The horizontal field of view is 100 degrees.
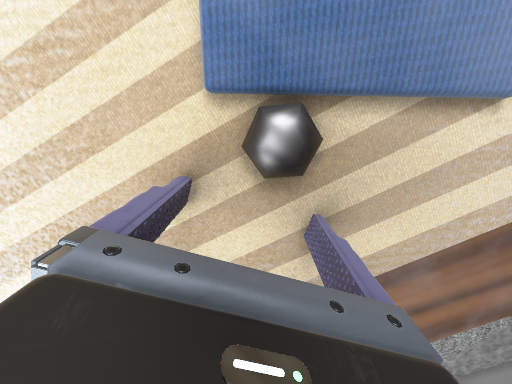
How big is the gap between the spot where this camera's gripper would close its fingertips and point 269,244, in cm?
4.0

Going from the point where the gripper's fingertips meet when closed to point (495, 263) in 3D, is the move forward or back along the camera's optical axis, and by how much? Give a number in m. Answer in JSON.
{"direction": "forward", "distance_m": 0.032}

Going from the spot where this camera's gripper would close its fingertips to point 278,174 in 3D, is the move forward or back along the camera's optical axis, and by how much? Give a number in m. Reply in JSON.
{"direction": "back", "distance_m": 0.026}

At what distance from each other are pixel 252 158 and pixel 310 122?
0.048 meters

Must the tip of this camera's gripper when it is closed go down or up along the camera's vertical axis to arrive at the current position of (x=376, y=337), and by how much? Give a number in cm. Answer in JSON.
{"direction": "down", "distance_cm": 2.8}

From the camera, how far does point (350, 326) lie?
6.3 centimetres

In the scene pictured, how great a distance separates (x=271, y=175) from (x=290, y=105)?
5.0 centimetres

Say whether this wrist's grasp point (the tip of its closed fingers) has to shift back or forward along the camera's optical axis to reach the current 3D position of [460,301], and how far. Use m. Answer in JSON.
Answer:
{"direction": "forward", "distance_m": 0.047}

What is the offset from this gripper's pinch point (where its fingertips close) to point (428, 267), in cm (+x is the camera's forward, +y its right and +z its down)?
(3.3, 18.1, 6.3)

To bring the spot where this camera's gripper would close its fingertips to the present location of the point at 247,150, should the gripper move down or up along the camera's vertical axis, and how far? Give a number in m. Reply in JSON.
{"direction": "up", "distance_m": 0.045}

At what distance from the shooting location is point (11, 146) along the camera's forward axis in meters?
0.169

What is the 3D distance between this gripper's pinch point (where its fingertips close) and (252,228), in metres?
0.019

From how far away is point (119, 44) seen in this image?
147 millimetres

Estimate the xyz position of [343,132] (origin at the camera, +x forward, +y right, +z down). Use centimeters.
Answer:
(16.5, 6.8, -4.6)

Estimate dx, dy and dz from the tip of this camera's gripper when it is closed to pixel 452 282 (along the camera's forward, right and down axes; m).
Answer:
(0.039, 0.211, 0.081)

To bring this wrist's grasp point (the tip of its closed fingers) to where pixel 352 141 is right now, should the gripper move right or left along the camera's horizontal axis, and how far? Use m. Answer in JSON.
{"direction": "right", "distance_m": 0.080}

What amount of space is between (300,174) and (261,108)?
0.055m

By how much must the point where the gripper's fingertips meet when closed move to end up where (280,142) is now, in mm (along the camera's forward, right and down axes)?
(-39, 22, -48)

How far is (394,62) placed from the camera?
140 mm

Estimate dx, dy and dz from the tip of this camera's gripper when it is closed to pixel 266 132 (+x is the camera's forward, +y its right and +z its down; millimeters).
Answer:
(-40, 12, -55)
